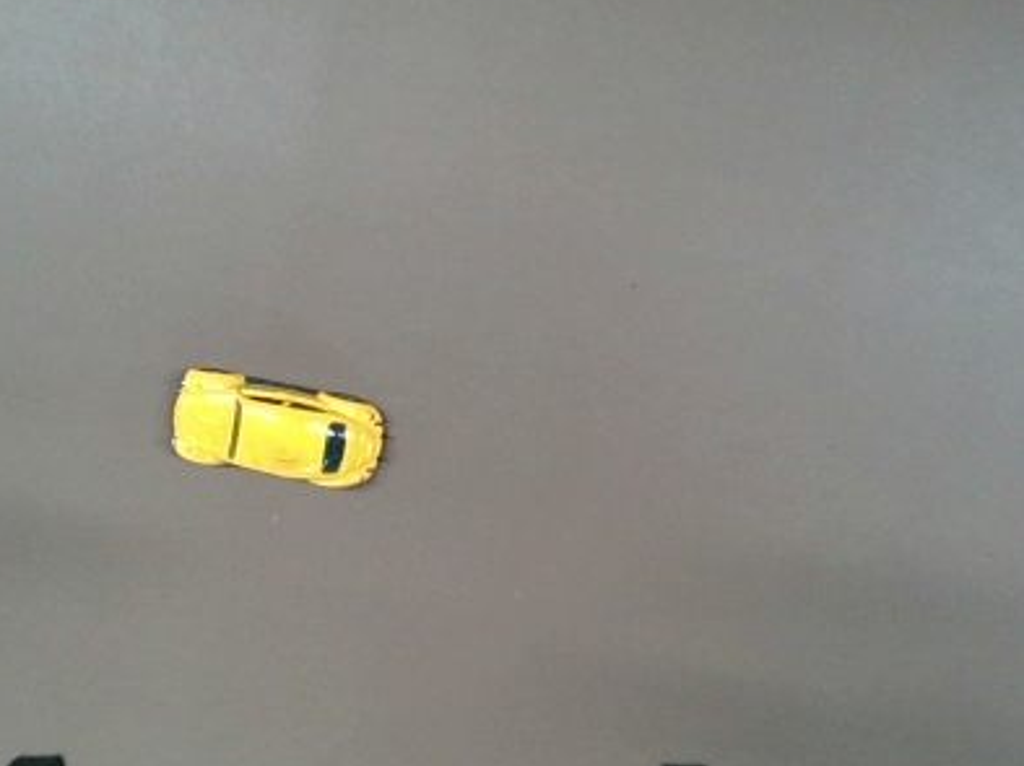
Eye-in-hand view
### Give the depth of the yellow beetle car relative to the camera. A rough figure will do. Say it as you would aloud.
Four hundred ninety-four millimetres

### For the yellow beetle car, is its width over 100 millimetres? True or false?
False

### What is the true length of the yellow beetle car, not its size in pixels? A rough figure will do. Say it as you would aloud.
One hundred six millimetres

